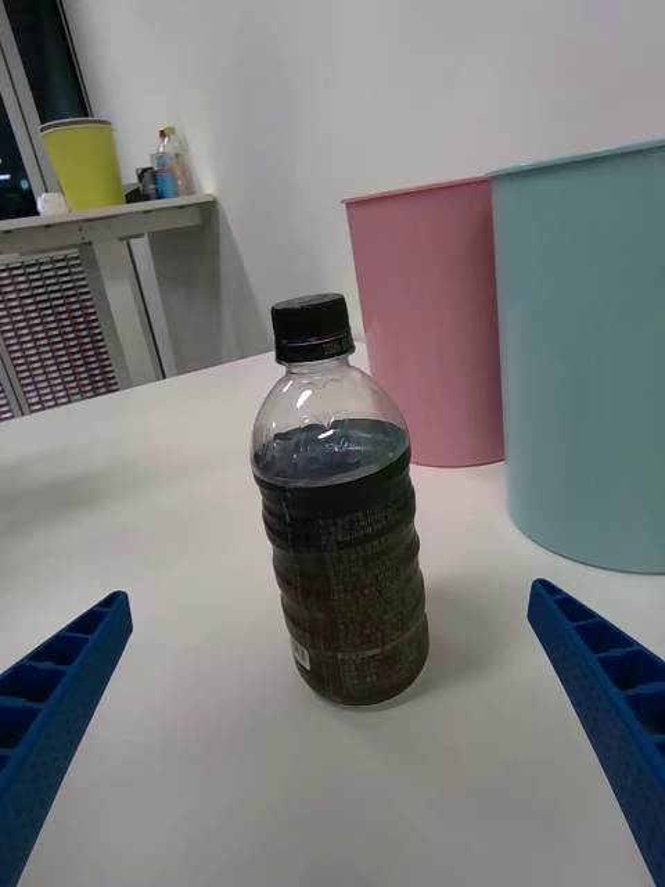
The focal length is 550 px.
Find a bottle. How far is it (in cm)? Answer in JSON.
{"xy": [338, 514], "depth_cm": 21.2}
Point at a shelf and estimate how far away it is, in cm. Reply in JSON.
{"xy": [104, 222], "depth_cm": 141.9}
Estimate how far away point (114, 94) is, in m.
2.34
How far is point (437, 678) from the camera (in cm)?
26.3
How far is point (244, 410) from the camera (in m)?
0.69
